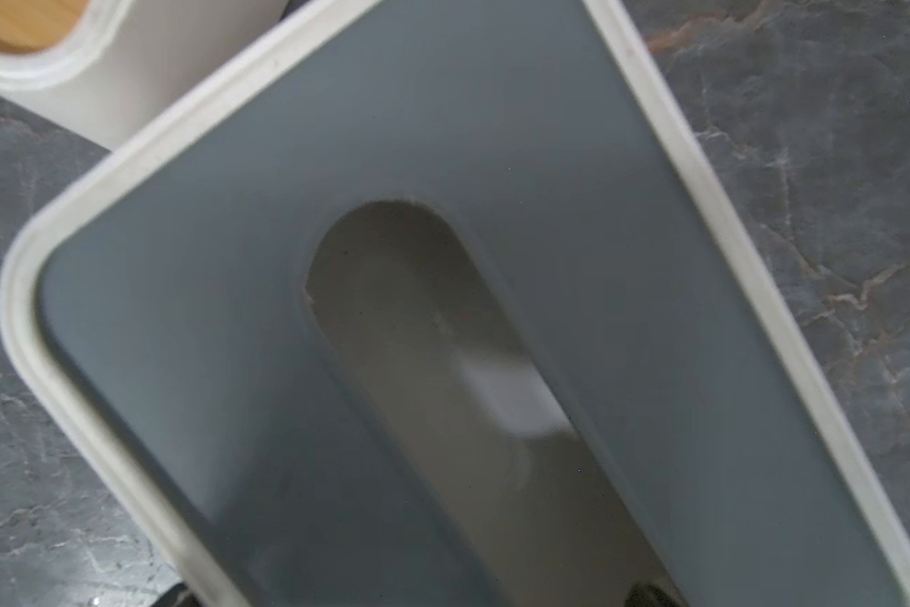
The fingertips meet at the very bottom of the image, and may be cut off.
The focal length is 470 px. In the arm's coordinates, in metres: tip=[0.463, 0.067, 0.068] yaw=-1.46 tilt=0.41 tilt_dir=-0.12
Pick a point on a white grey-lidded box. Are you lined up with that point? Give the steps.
White grey-lidded box: at (502, 139)
Spot straight below the gripper: (427, 606)
Error right in the picture ≈ 0.013 m
Error up in the picture ≈ 0.086 m
Picture right, in the arm's axes = (cos(yaw), sin(yaw)) = (cos(-1.46), sin(-1.46)) = (0.111, -0.994)
Picture up, in the arm's axes = (-sin(yaw), cos(yaw)) = (0.994, 0.111)
Move = error right × picture right + error up × picture up = 0.013 × (0.111, -0.994) + 0.086 × (0.994, 0.111) = (0.087, -0.003) m
Target = tip + move = (0.463, 0.067) + (0.087, -0.003) = (0.550, 0.064) m
Distance to move = √(0.087² + (-0.003)²) = 0.087 m
Lined up (within 0.02 m)? 0.087 ≥ 0.02, so no
